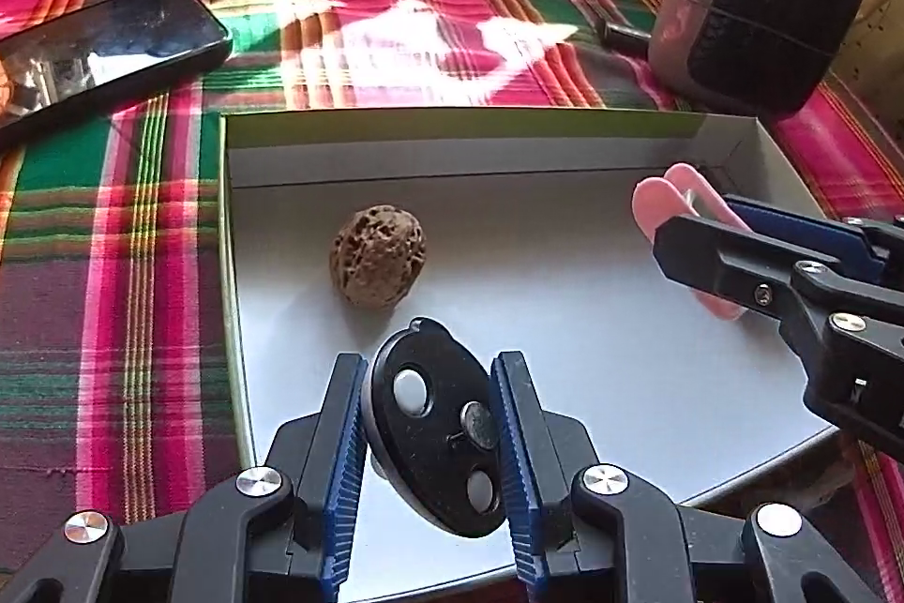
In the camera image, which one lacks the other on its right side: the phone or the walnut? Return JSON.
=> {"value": "the walnut"}
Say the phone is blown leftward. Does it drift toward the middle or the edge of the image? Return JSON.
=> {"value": "the edge"}
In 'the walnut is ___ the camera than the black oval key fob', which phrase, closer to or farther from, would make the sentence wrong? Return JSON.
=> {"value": "closer to"}
